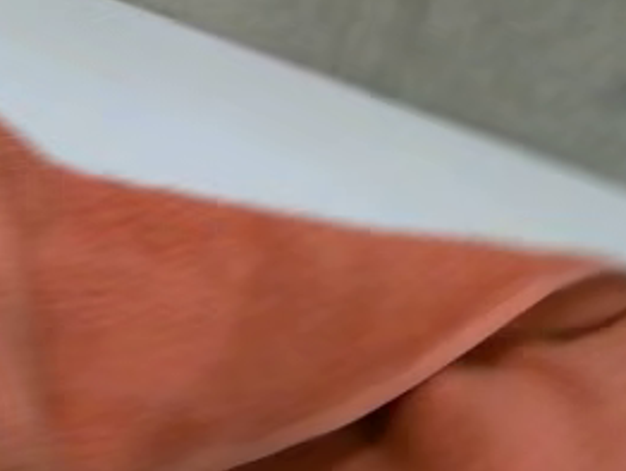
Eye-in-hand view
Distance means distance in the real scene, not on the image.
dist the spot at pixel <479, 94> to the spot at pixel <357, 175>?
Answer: approximately 0.162 meters
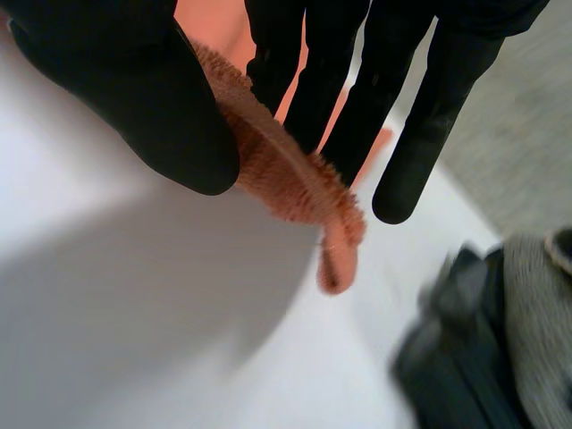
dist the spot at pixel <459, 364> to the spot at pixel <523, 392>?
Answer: approximately 0.031 meters
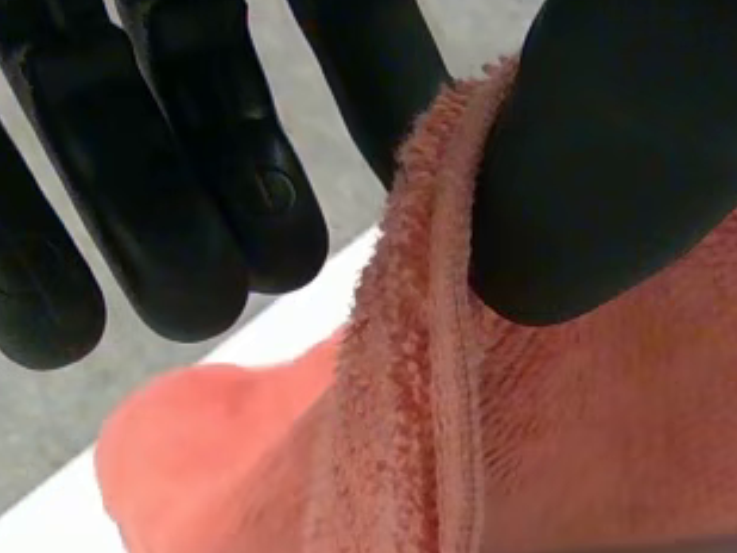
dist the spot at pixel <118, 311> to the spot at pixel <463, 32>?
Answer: approximately 0.310 meters
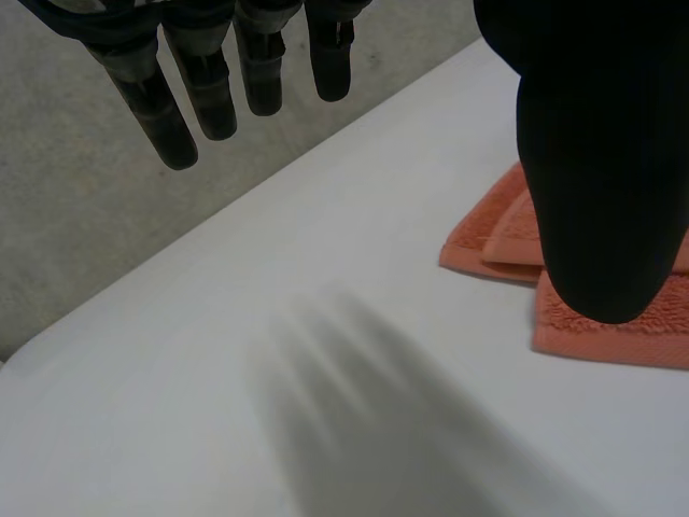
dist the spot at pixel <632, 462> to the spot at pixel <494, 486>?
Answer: approximately 0.059 meters
